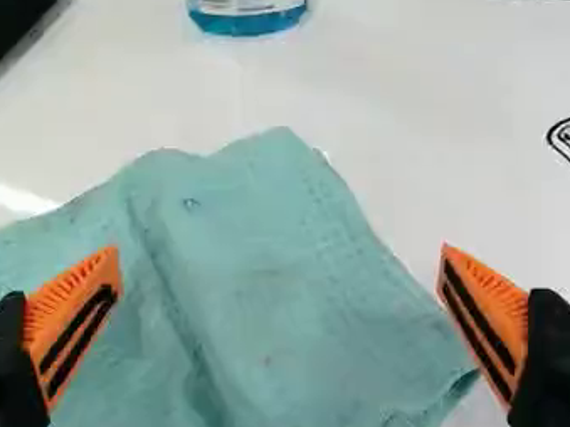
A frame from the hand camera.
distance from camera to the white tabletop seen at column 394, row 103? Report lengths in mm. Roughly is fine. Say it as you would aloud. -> Three hundred three millimetres
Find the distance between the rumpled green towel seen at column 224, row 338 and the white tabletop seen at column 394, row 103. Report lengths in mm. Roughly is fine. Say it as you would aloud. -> Two hundred sixteen millimetres
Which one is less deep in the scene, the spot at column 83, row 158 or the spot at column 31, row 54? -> The spot at column 83, row 158
